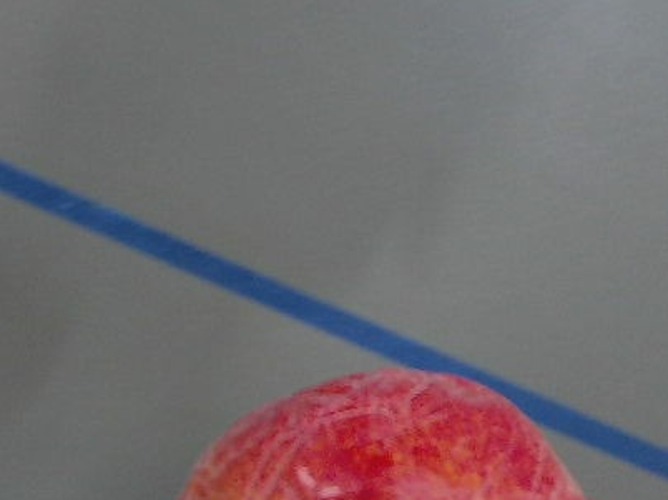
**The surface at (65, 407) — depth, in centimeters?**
Approx. 27.8 cm.

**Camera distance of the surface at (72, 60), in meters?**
Approx. 0.273 m.

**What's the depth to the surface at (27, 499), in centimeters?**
Approx. 28.0 cm.

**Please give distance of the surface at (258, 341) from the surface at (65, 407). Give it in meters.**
Approx. 0.074 m.

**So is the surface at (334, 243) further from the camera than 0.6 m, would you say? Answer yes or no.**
No.

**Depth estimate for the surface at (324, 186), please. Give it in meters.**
Approx. 0.281 m.

